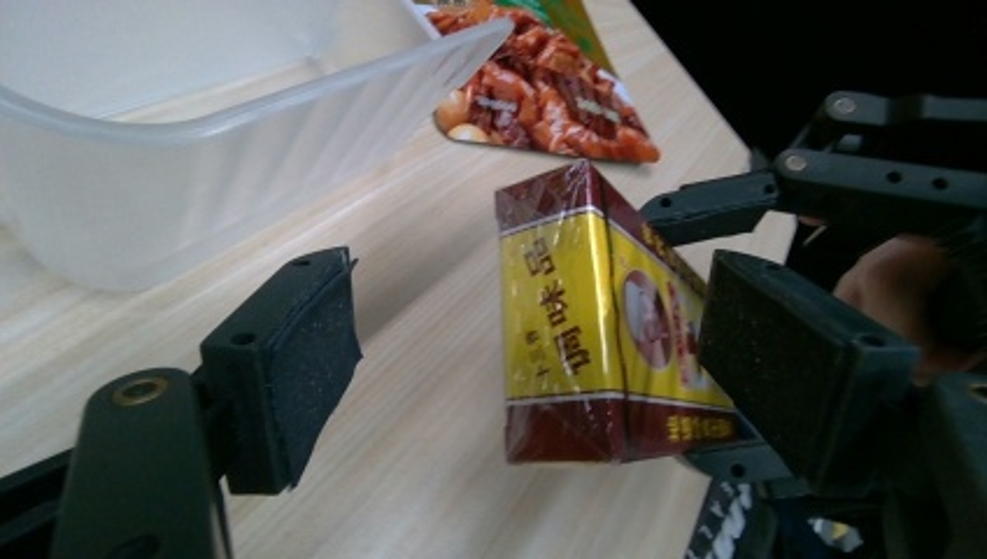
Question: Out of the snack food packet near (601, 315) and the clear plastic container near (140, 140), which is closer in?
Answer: The clear plastic container

